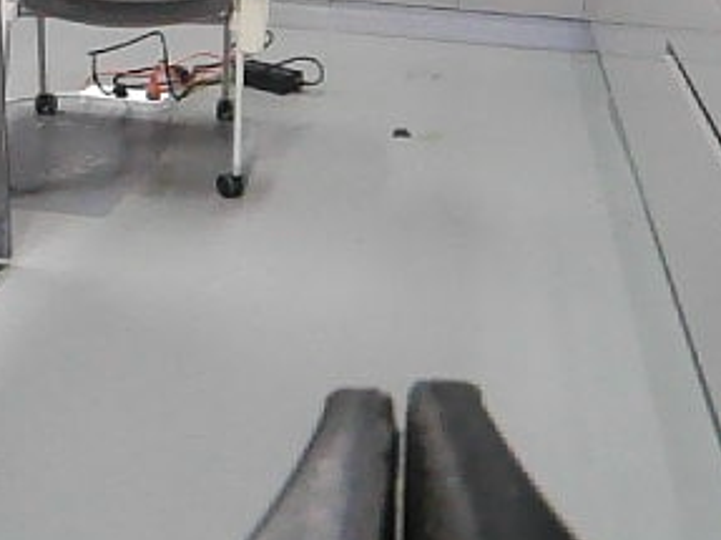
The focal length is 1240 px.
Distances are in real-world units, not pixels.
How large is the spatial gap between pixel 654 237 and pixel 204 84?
137.2cm

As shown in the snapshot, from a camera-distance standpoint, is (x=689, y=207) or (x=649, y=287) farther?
(x=649, y=287)

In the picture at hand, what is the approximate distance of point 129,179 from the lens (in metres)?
2.67

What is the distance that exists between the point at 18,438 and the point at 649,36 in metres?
1.57

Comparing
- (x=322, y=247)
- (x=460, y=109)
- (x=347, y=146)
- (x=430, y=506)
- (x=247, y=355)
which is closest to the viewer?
(x=430, y=506)

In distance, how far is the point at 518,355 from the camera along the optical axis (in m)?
2.06

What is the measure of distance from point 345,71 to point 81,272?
144.0 cm

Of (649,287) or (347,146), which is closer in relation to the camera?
(649,287)

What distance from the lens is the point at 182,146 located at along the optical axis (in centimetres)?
287.3

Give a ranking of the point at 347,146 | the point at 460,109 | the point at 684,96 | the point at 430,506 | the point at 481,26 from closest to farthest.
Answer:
the point at 430,506 < the point at 684,96 < the point at 347,146 < the point at 460,109 < the point at 481,26

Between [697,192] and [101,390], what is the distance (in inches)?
39.58

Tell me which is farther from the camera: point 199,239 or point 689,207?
point 199,239

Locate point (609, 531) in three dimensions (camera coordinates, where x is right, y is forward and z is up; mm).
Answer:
(325, 1647, -340)

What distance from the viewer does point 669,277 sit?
2.29 m

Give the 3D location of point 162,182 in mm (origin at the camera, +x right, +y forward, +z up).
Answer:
(-426, 2668, 189)

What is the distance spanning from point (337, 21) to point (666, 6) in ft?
5.47

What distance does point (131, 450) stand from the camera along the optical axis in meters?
1.76

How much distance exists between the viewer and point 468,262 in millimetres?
2374

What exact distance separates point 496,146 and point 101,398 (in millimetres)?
1400

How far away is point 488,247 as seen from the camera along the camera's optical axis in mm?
2441

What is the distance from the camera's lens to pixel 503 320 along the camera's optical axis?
217.1cm

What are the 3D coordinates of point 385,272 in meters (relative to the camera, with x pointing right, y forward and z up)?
(0.047, 2.322, -0.005)

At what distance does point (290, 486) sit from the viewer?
9.7 cm
